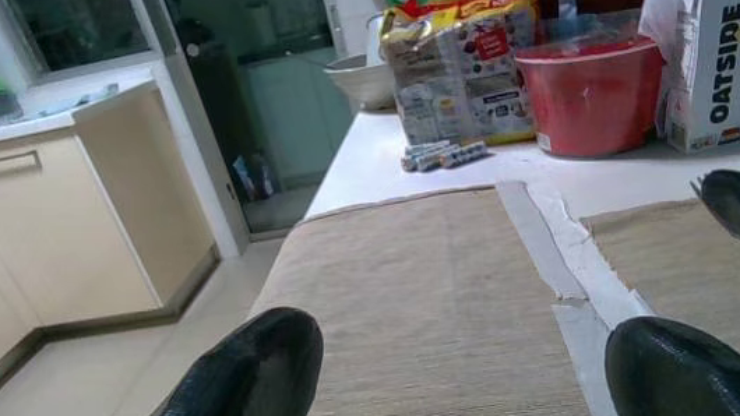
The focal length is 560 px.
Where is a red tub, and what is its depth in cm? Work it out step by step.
Position in the image: (594, 94)
Opposite edges: (532, 104), (657, 93)
Size in the image = sqrt((657 - 532)^2 + (104 - 93)^2) = 125 px
Physical size ≈ 9.9 cm
Depth = focal length * physical size / size in the image = 560 * 9.9 / 125 = 44.4 cm
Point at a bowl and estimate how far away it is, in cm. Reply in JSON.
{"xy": [367, 85], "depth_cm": 73.9}
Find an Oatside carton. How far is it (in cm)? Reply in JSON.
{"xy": [718, 23], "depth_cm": 38.5}
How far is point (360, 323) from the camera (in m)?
0.308
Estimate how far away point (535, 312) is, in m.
0.287
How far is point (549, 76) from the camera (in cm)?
44.8
